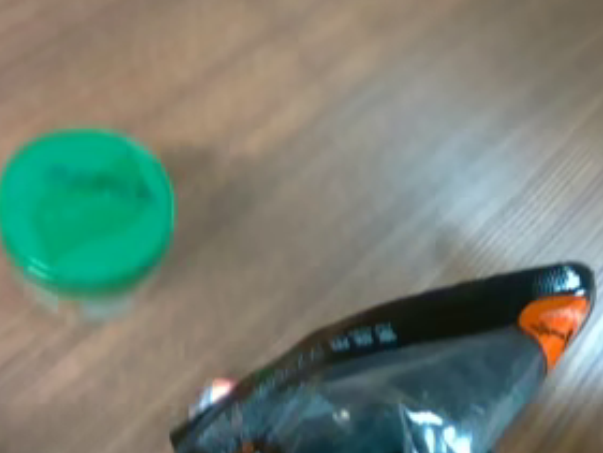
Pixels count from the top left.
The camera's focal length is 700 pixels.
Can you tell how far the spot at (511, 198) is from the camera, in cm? 44.6 centimeters
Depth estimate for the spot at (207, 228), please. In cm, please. 39.3 centimeters
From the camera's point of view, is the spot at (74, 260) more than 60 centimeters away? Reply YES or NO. NO
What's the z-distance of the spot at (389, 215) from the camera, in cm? 42.1 centimeters
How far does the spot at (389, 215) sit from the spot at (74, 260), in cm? 19.3 centimeters
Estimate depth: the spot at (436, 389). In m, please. 0.094 meters
